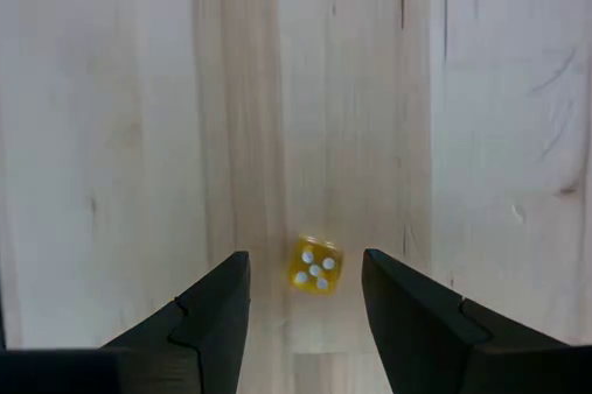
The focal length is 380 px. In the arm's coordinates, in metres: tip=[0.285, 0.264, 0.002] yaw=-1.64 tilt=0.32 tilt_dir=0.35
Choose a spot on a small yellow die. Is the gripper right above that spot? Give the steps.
Small yellow die: at (318, 257)
Spot straight below the gripper: (317, 268)
Offset right in the image ≈ 0.000 m
Offset up in the image ≈ 0.004 m
Image right, in the arm's axes = (cos(yaw), sin(yaw)) = (cos(-1.64), sin(-1.64)) = (-0.069, -0.998)
Image up, in the arm's axes = (-sin(yaw), cos(yaw)) = (0.998, -0.069)
Move = offset right * image right + offset up * image up = 0.000 * (-0.069, -0.998) + 0.004 * (0.998, -0.069) = (0.004, 0.000) m
Target = tip + move = (0.285, 0.264) + (0.004, 0.000) = (0.289, 0.264) m
Distance to move = sqrt(0.004^2 + 0.000^2) = 0.004 m
Lined up (within 0.02 m)? 0.004 < 0.02, so yes
